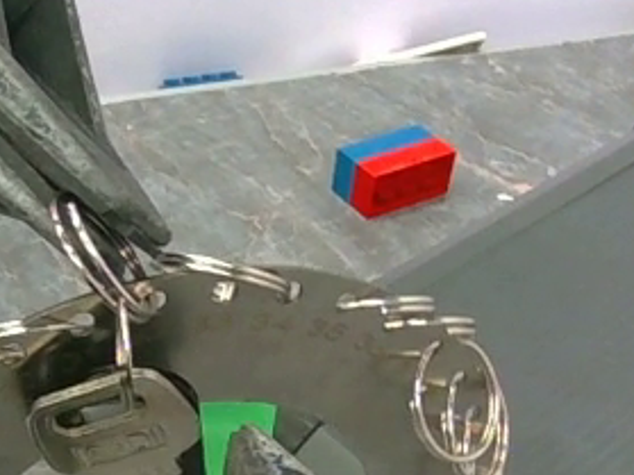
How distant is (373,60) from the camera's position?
895mm

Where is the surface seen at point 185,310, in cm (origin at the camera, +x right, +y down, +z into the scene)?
(-2.1, 1.1, 15.1)

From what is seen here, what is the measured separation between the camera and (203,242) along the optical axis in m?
0.600

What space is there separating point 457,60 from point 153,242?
0.700m

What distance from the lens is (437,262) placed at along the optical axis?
0.422m

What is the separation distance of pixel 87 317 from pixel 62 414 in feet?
0.056

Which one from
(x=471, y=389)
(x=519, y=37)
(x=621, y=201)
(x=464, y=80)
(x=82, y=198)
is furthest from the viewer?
(x=519, y=37)

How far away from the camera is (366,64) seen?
0.864 m

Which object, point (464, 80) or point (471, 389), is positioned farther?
point (464, 80)

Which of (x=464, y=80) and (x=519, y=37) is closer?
(x=464, y=80)

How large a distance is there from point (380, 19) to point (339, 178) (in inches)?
10.65

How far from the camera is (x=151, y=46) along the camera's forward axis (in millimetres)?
804

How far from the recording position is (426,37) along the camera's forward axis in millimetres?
906

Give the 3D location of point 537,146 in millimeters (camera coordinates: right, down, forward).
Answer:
(143, -60, 725)

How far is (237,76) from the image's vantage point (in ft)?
2.752

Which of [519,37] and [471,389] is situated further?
[519,37]

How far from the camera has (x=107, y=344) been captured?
0.492 ft

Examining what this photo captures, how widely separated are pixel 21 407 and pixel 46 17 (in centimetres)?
8.2

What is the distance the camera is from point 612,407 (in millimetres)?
374

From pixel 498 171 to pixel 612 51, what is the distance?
0.219 meters

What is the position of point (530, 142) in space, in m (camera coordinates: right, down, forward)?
(0.140, -0.063, 0.731)

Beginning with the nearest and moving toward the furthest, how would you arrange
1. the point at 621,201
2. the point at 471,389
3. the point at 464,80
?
the point at 471,389 < the point at 621,201 < the point at 464,80

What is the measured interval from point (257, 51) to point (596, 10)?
1.027ft
